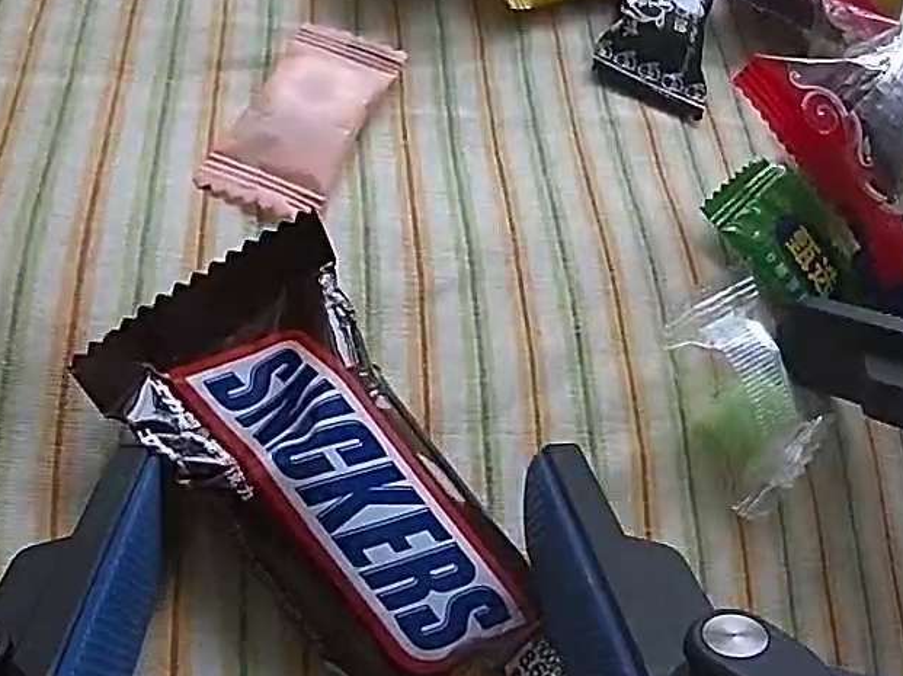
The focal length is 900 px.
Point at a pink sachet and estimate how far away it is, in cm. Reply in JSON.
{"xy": [279, 157], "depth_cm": 15.8}
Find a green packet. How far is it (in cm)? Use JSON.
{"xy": [765, 210], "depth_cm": 16.7}
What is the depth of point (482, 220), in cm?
16.2
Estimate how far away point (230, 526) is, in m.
0.122
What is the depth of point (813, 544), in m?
0.140
